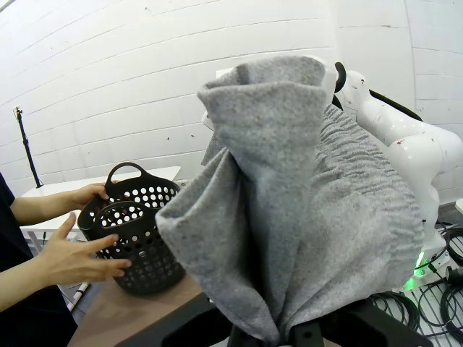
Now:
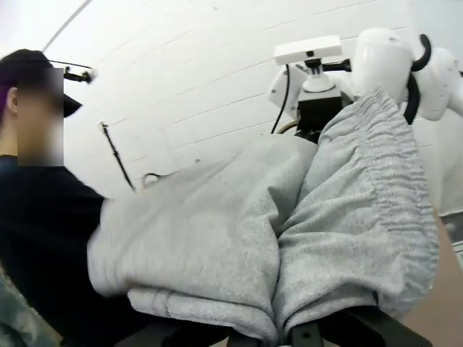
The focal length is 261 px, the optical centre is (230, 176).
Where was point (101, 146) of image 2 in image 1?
[13, 132]
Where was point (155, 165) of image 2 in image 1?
[62, 160]
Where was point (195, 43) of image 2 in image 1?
[118, 40]
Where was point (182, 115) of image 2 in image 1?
[94, 111]
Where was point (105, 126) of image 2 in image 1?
[19, 112]
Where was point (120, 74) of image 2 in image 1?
[44, 62]
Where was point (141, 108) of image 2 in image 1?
[57, 100]
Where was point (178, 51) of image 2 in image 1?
[101, 46]
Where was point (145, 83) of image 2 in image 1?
[65, 74]
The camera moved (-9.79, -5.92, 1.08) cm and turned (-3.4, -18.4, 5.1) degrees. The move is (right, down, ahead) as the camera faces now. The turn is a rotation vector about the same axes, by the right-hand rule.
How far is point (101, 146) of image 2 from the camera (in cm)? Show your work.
Match in image 1: (13, 132)
Lens distortion: too large to triangulate
Depth ≈ 215.5 cm
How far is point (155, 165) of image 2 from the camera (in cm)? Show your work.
Match in image 1: (62, 160)
Lens distortion: too large to triangulate
Depth ≈ 205.7 cm
